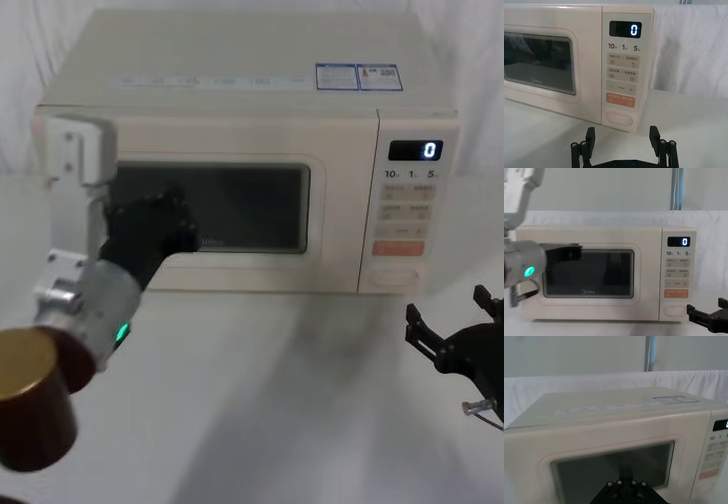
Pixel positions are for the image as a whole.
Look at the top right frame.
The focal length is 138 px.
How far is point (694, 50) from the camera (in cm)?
51.9
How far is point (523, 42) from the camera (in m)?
0.299
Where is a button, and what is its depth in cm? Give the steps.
Location: (619, 118)
Edge pixels: (605, 115), (632, 122)
Span in the image = sqrt((632 - 605)^2 + (122 - 115)^2) = 28 px
Physical span: about 5.7 cm
Distance = focal length * physical span / span in the image = 138 * 5.7 / 28 = 28.1 cm
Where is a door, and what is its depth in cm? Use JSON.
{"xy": [586, 53], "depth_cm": 25.8}
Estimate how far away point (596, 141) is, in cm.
28.4
